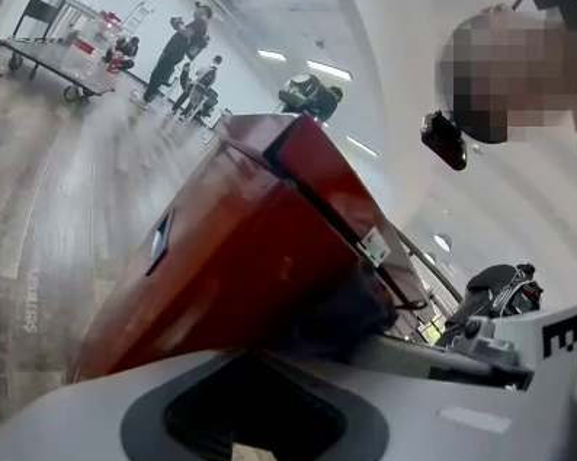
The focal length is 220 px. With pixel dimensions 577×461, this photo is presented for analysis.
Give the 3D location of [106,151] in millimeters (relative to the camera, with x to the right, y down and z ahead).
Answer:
(-993, -466, 938)

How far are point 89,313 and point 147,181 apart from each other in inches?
36.08

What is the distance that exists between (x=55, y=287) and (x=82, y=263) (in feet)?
0.373

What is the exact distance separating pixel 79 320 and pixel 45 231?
29.5cm

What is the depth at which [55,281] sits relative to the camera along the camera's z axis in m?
0.337

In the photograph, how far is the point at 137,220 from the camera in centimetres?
76.7

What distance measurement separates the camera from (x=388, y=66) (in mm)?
2233

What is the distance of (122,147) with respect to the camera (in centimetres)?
112.3

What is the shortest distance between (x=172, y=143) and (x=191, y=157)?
26.8 cm

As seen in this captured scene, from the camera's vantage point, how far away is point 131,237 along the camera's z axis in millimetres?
668

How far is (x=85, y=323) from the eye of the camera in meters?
0.340

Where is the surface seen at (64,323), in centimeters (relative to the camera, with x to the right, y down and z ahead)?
(-47.4, 20.3, 29.8)

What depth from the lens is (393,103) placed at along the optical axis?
2797 mm

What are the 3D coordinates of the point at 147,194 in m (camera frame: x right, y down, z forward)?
(-0.715, -0.198, 0.974)

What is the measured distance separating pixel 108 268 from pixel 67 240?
150 millimetres

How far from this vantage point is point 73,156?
0.679 metres

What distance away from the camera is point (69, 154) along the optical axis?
0.656 m
